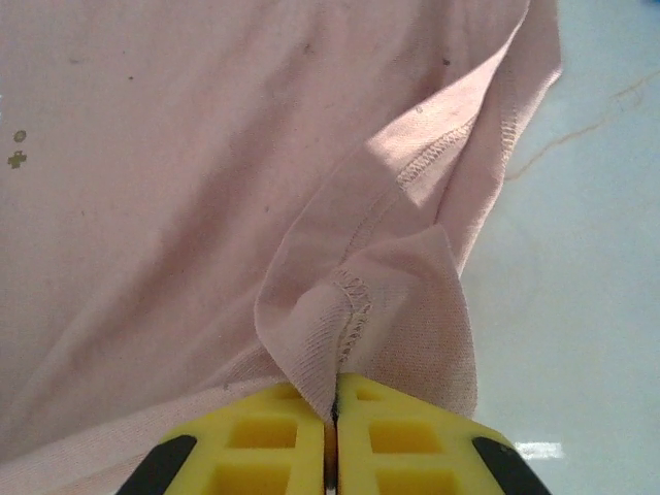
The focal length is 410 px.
The camera is separated from the point at (209, 216) by 19.2 cm.
The distance from the point at (498, 308) to the point at (554, 290) is 2.3 cm.
Of the point at (498, 308) and the point at (120, 257), the camera is farther from the point at (120, 257).
In this image, the depth of the point at (554, 290) is roughly 16.6 cm.
Measured from the camera, the farther of the point at (409, 64) and the point at (153, 193) is the point at (153, 193).
The distance of the point at (153, 193) from the point at (409, 64) is about 13.5 cm.
